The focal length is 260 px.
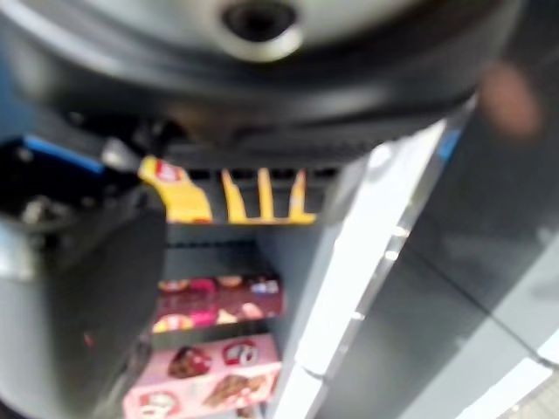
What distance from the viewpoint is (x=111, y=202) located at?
0.07m

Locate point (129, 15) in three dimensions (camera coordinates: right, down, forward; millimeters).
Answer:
(-22, -30, 38)

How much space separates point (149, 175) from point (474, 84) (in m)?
0.25

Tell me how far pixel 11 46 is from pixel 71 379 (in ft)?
0.29

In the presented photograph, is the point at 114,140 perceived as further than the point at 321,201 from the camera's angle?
No

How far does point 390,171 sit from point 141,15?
0.21m

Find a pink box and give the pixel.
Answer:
(210,381)

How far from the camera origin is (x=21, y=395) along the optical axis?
0.253 feet

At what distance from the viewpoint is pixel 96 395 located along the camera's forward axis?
9.0cm

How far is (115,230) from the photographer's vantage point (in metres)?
0.07

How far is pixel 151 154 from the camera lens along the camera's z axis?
74 millimetres

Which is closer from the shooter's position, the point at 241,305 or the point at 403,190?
the point at 403,190

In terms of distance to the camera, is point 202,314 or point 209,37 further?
point 202,314

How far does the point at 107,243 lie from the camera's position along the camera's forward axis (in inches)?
2.92

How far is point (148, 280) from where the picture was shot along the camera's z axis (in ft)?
0.32

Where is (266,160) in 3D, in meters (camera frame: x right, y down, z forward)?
(-0.003, -0.017, 0.076)

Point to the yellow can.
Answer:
(175, 187)

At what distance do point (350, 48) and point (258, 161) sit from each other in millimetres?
40

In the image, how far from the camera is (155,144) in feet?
0.23
